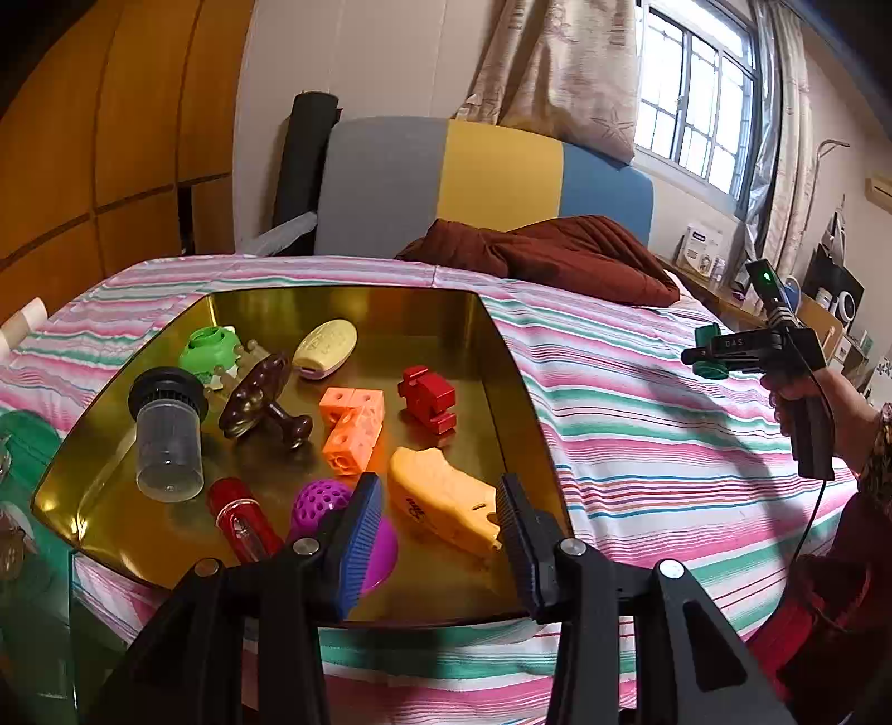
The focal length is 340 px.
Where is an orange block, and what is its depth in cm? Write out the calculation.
Pixel: (351, 441)
Opposite edges: (332, 430), (373, 447)
Size in pixels = √((373 - 332)² + (447 - 430)²) = 44 px
Physical size ≈ 2.6 cm
Distance from the camera = focal length × physical size / size in pixels = 340 × 2.6 / 44 = 20.1 cm
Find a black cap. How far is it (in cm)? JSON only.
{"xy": [171, 383], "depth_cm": 15.8}
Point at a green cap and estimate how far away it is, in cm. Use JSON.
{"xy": [212, 346], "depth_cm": 22.1}
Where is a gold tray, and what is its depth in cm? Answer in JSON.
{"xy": [419, 333], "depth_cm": 33.3}
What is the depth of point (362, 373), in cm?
27.9
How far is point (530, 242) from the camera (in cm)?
55.8
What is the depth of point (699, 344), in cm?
30.9
